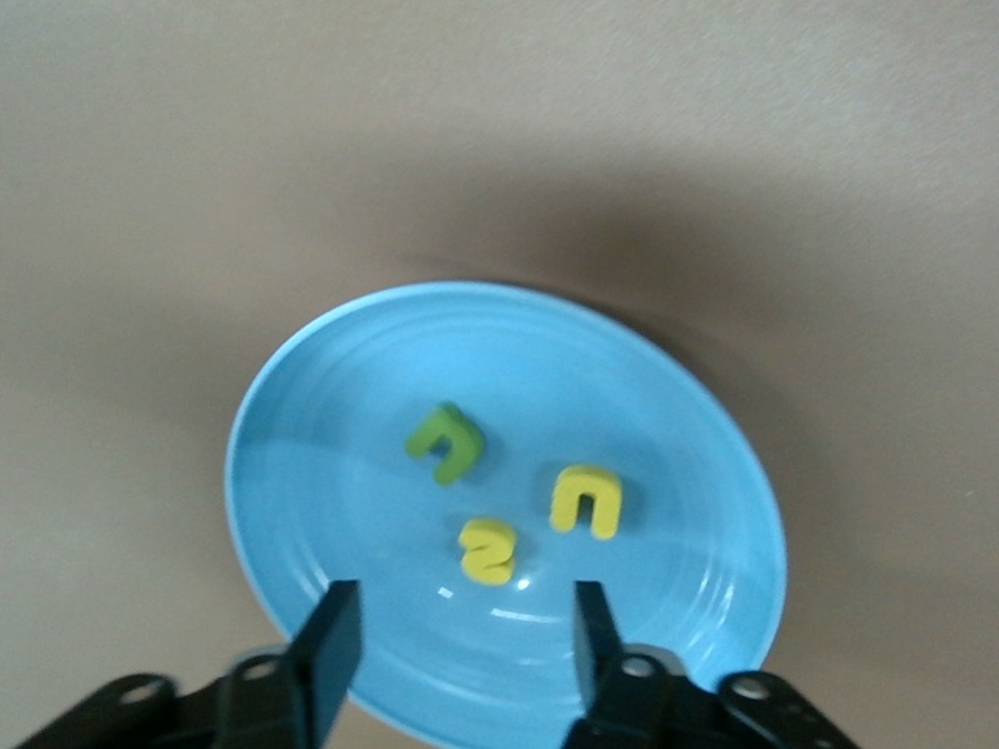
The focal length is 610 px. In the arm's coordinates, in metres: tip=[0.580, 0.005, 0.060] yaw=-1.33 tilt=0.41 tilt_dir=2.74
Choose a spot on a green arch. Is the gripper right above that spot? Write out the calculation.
Green arch: at (447, 439)
Going straight down, the gripper lands at: (516, 489)
Error right in the picture ≈ -0.024 m
Error up in the picture ≈ 0.018 m
Picture right, in the arm's axes = (cos(yaw), sin(yaw)) = (cos(-1.33), sin(-1.33)) = (0.238, -0.971)
Picture up, in the arm's axes = (-sin(yaw), cos(yaw)) = (0.971, 0.238)
Move = error right × picture right + error up × picture up = -0.024 × (0.238, -0.971) + 0.018 × (0.971, 0.238) = (0.012, 0.028) m
Target = tip + move = (0.580, 0.005) + (0.012, 0.028) = (0.592, 0.033) m
Distance to move = √(0.012² + 0.028²) = 0.030 m
Lined up (within 0.02 m)? 0.030 ≥ 0.02, so no
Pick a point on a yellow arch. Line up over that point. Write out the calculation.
Yellow arch: at (589, 478)
Going straight down, the gripper lands at: (516, 489)
Error right in the picture ≈ 0.026 m
Error up in the picture ≈ 0.011 m
Picture right, in the arm's axes = (cos(yaw), sin(yaw)) = (cos(-1.33), sin(-1.33)) = (0.238, -0.971)
Picture up, in the arm's axes = (-sin(yaw), cos(yaw)) = (0.971, 0.238)
Move = error right × picture right + error up × picture up = 0.026 × (0.238, -0.971) + 0.011 × (0.971, 0.238) = (0.017, -0.023) m
Target = tip + move = (0.580, 0.005) + (0.017, -0.023) = (0.597, -0.018) m
Distance to move = √(0.017² + (-0.023)²) = 0.029 m
Lined up before moving (within 0.02 m)? 0.029 ≥ 0.02, so no
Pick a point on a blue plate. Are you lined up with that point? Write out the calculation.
Blue plate: at (312, 406)
Going straight down, the gripper lands at: (516, 489)
Error right in the picture ≈ -0.072 m
Error up in the picture ≈ 0.029 m
Picture right, in the arm's axes = (cos(yaw), sin(yaw)) = (cos(-1.33), sin(-1.33)) = (0.238, -0.971)
Picture up, in the arm's axes = (-sin(yaw), cos(yaw)) = (0.971, 0.238)
Move = error right × picture right + error up × picture up = -0.072 × (0.238, -0.971) + 0.029 × (0.971, 0.238) = (0.011, 0.077) m
Target = tip + move = (0.580, 0.005) + (0.011, 0.077) = (0.591, 0.082) m
Distance to move = √(0.011² + 0.077²) = 0.078 m
Lined up (within 0.02 m)? 0.078 ≥ 0.02, so no
